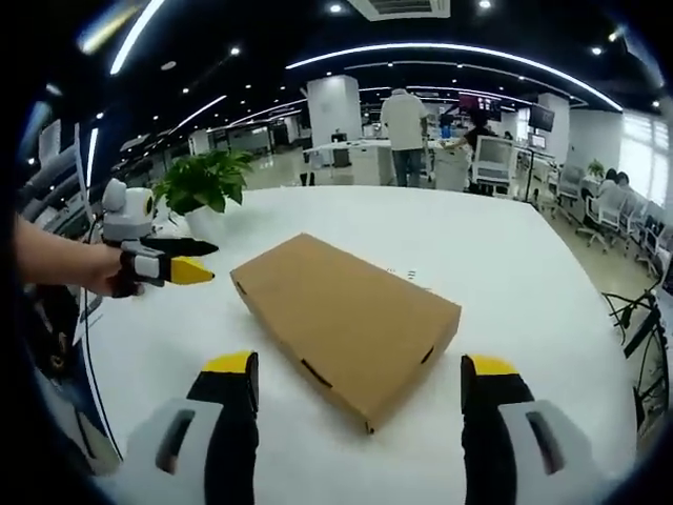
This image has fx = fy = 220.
farther item, the surface at (x=405, y=412) vs the surface at (x=228, y=167): The surface at (x=228, y=167).
the surface at (x=450, y=83) distance to camera: 168.3 inches.
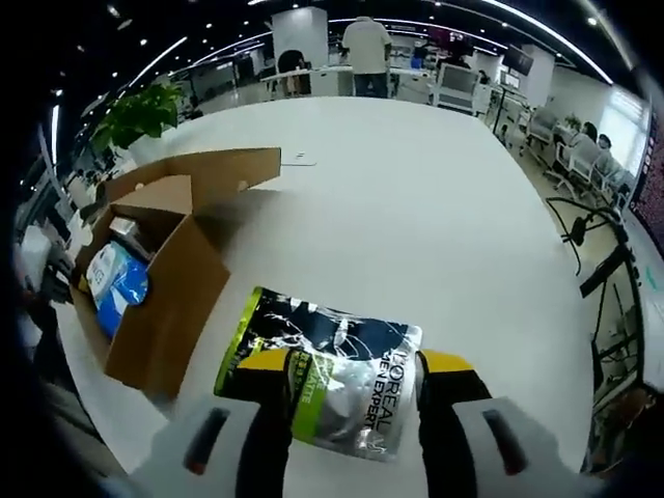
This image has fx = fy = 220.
farther item, the surface at (x=183, y=269) vs the surface at (x=492, y=289): The surface at (x=492, y=289).
the surface at (x=315, y=73) distance to camera: 85.0 inches.
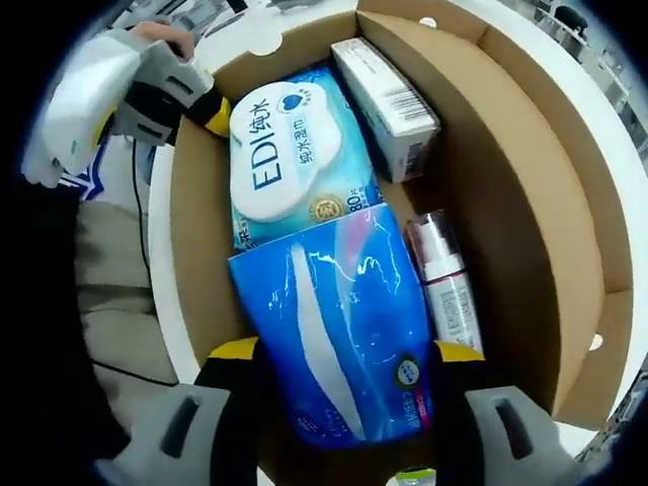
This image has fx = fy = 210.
farther item, the surface at (x=392, y=391) vs the surface at (x=266, y=247): The surface at (x=266, y=247).
the surface at (x=429, y=266) distance to camera: 4.6 inches.
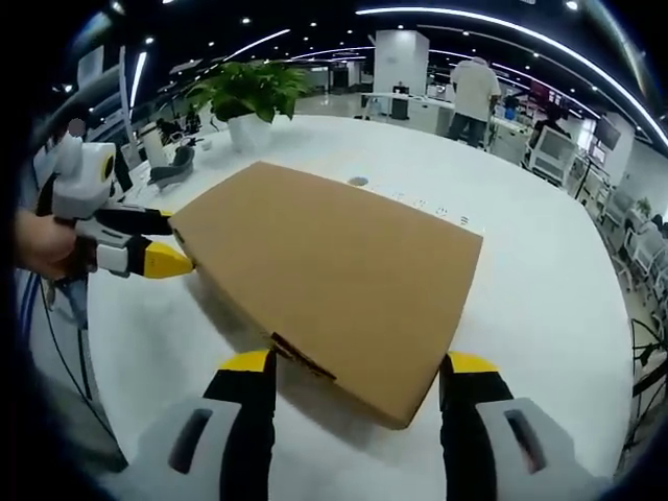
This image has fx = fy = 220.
farther item, the surface at (x=420, y=106) vs the surface at (x=468, y=218): The surface at (x=420, y=106).
the surface at (x=269, y=242) distance to camera: 5.9 inches.
